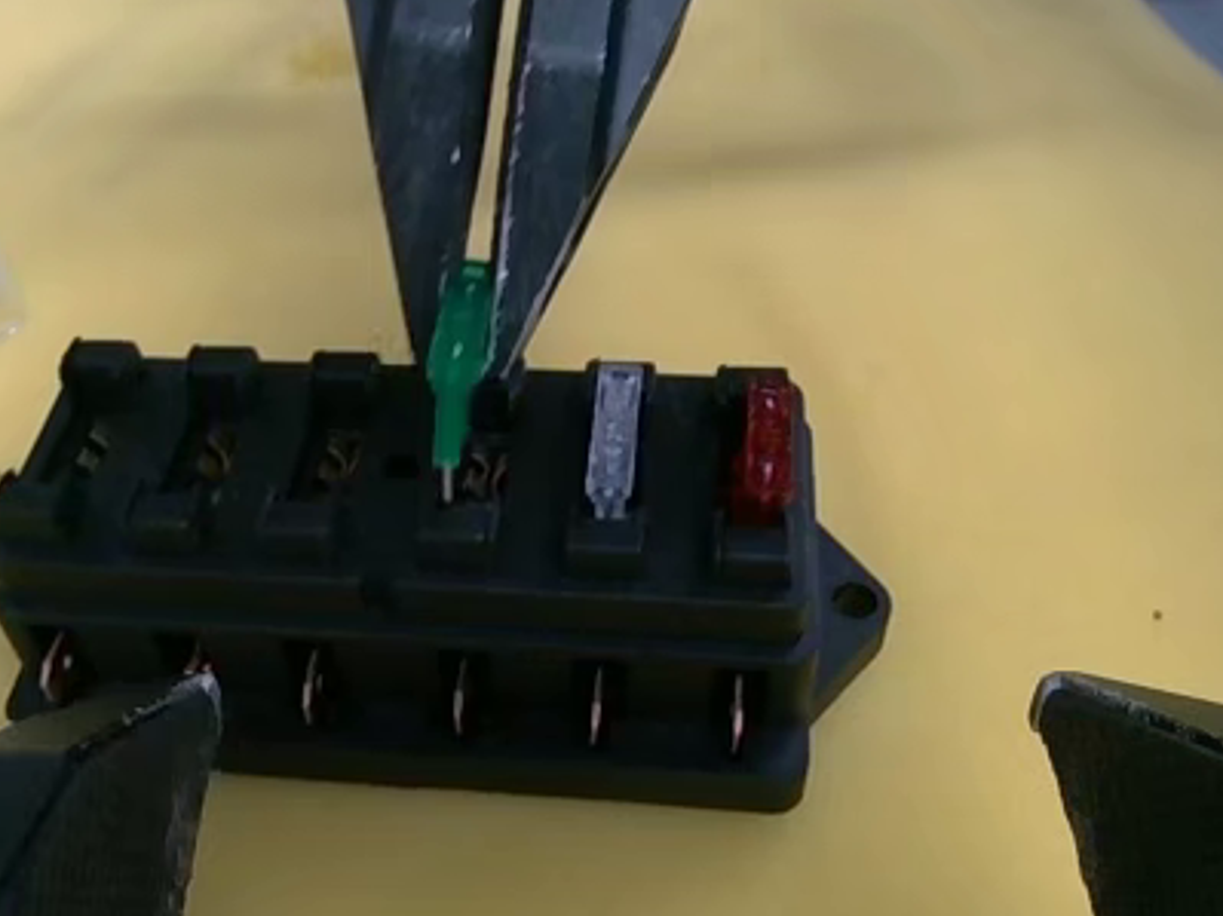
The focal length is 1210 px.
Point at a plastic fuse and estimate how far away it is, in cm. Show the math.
Position in the image: (464, 375)
Endpoints: (432, 466), (481, 260)
Span in pixels = sqrt((481 - 432)^2 + (466 - 260)^2) = 212 px
Physical span: about 2.2 cm
Depth = focal length * physical span / span in pixels = 1210 * 2.2 / 212 = 12.6 cm
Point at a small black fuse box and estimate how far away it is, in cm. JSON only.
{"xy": [433, 586], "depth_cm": 12.2}
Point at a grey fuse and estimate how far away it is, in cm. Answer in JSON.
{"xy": [617, 439], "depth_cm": 12.7}
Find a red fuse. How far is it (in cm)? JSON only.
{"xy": [758, 445], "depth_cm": 12.4}
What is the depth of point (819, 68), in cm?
22.2
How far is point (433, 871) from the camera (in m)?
0.131
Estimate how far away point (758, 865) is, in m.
0.129
